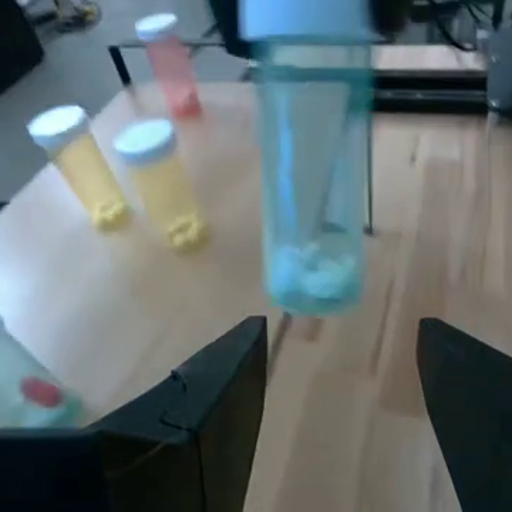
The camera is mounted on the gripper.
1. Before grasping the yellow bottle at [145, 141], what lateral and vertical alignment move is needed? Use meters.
Adjust 0.080 m left and 0.036 m up.
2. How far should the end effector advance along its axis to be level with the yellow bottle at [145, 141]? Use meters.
About 0.103 m.
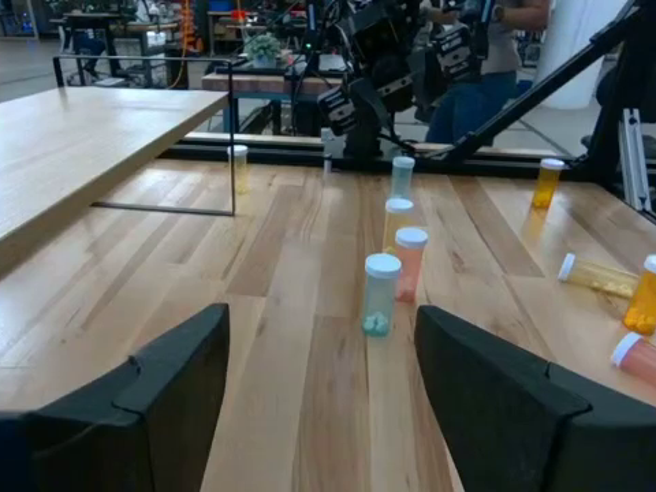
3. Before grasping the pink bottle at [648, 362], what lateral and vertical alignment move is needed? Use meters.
Adjust 0.243 m right and 0.126 m down.
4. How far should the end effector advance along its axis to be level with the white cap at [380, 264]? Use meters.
About 0.210 m.
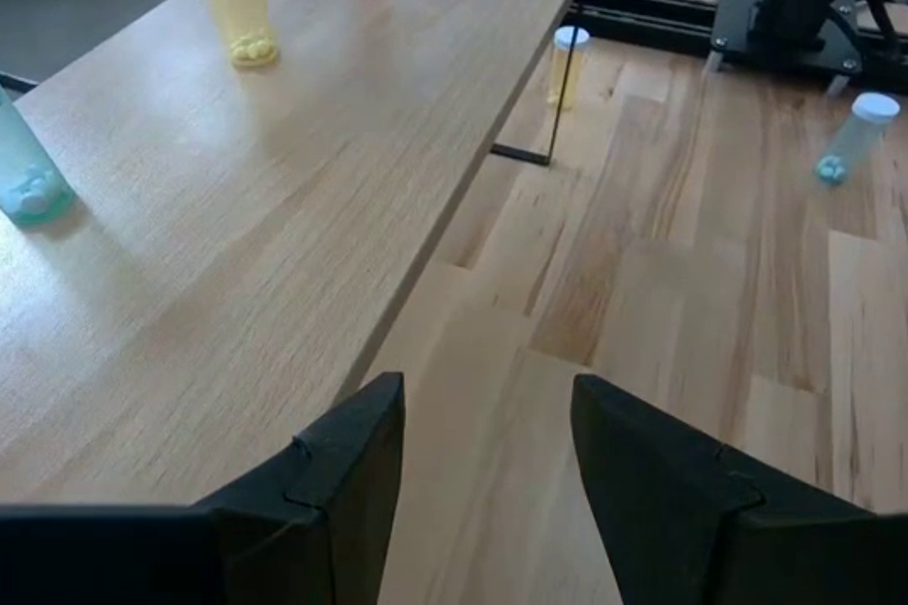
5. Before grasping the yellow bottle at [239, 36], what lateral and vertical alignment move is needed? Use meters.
Adjust 0.104 m left and 0.086 m up.
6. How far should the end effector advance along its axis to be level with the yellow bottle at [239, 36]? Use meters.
About 0.173 m.
